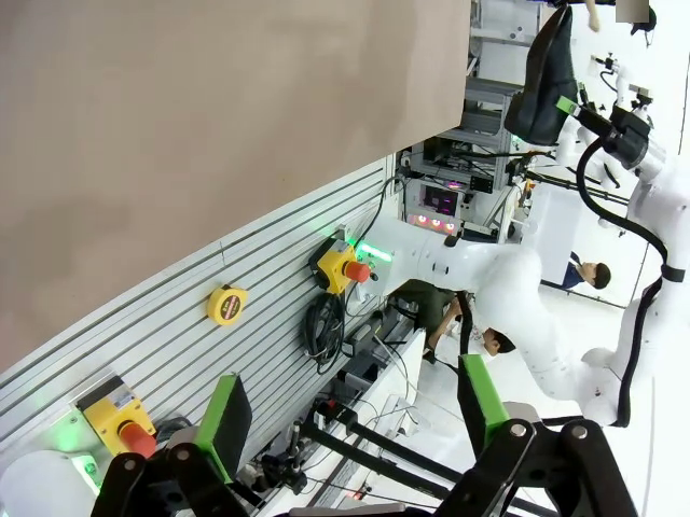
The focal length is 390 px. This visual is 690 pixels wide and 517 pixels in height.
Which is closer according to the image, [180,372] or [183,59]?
[183,59]

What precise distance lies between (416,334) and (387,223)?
0.492 meters

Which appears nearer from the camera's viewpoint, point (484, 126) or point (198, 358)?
point (198, 358)

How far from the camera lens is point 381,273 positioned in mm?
863

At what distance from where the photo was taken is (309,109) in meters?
0.407

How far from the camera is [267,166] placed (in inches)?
15.11

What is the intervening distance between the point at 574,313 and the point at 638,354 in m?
3.327

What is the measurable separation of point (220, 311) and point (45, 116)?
405mm

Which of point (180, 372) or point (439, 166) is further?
point (439, 166)

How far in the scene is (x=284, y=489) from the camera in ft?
2.470

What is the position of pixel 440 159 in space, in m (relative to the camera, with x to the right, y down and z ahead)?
(0.662, -0.734, 2.635)

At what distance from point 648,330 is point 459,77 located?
0.644m

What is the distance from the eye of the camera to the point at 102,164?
23.6cm

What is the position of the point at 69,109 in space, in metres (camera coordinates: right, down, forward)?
(-0.182, -0.102, 0.198)

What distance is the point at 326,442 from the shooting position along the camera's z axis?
0.624 meters

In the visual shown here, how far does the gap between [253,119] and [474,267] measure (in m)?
0.552

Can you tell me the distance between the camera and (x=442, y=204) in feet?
9.032

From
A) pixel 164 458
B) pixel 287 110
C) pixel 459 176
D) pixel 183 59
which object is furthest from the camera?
pixel 459 176

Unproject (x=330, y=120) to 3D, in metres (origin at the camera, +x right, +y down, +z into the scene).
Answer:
(-0.018, -0.171, 0.444)

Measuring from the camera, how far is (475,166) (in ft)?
8.273

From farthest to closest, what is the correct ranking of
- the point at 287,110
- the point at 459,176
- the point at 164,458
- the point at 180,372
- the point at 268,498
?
the point at 459,176 > the point at 268,498 > the point at 180,372 > the point at 287,110 > the point at 164,458

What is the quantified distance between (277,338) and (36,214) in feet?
1.884

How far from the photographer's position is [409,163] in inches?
100.58
